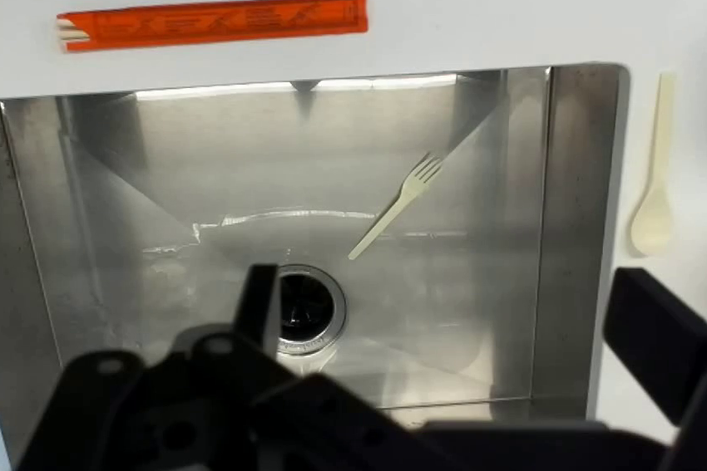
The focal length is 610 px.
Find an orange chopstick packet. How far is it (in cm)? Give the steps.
Location: (215, 21)
Edge pixels: (59, 33), (367, 12)
Apparent span = √((367 − 59)² + (33 − 12)²) = 309 px
Actual span ≈ 22.3 cm
Depth = focal length × actual span ÷ apparent span = 610 × 22.3 ÷ 309 = 44.0 cm
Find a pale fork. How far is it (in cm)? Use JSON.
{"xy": [398, 204], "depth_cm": 66.8}
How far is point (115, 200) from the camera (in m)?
0.659
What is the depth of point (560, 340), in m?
0.650
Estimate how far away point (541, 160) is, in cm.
66.4
